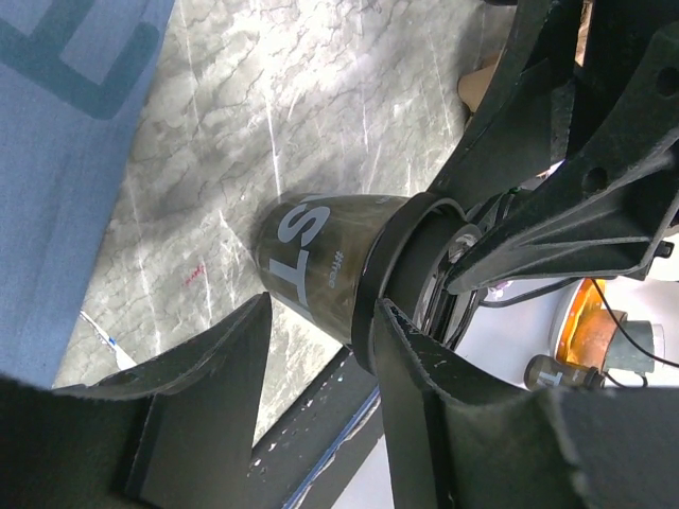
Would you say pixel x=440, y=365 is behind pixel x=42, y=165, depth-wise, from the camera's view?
No.
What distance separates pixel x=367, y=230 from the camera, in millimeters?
171 mm.
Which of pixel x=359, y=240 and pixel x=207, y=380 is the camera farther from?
Pixel x=359, y=240.
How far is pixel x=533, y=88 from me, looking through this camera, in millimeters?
160 mm.
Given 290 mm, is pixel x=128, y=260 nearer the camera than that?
Yes.
